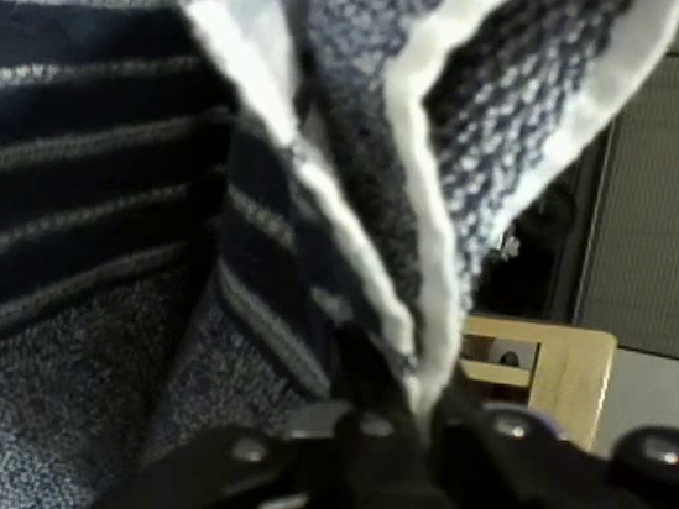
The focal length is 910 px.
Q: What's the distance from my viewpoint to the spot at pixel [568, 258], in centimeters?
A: 330.6 cm
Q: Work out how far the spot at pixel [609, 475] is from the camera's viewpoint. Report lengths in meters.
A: 0.121 m
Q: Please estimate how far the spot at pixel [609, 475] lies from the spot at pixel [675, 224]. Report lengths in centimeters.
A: 325.7 cm
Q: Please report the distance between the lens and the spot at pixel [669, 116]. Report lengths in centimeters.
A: 322.6 cm
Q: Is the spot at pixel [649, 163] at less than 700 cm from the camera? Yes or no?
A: yes
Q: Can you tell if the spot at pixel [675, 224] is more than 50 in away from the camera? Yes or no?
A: yes
